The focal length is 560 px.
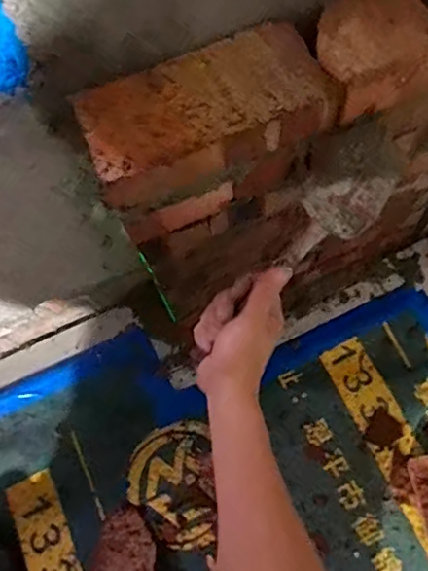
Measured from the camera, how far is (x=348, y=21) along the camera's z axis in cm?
49.8

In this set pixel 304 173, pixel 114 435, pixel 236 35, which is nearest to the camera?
pixel 236 35

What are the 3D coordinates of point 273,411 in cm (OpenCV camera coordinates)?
(8.9, 18.7, 83.0)

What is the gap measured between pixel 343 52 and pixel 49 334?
64.2 centimetres

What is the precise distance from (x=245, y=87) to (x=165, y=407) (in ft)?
1.74

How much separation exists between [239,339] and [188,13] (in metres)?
0.29

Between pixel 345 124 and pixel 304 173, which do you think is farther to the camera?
pixel 304 173

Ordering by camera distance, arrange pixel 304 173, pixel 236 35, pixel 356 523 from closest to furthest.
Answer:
1. pixel 236 35
2. pixel 304 173
3. pixel 356 523

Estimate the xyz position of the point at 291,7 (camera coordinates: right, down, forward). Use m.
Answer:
(0.071, -0.255, 0.499)

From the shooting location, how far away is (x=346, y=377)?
83.4 centimetres

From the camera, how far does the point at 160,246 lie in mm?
570

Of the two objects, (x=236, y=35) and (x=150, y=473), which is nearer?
(x=236, y=35)

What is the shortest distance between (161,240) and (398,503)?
0.51 m

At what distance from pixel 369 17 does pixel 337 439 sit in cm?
56.8

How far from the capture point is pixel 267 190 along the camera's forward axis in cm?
57.4

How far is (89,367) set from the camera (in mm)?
888

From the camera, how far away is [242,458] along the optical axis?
501 mm

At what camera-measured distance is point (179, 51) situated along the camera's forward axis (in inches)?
19.32

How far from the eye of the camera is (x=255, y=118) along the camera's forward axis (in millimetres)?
467

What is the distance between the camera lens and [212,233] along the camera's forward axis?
599 mm

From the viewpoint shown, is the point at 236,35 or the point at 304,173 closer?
the point at 236,35

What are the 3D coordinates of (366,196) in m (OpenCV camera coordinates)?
(0.142, -0.083, 0.509)

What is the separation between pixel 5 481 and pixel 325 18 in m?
0.74
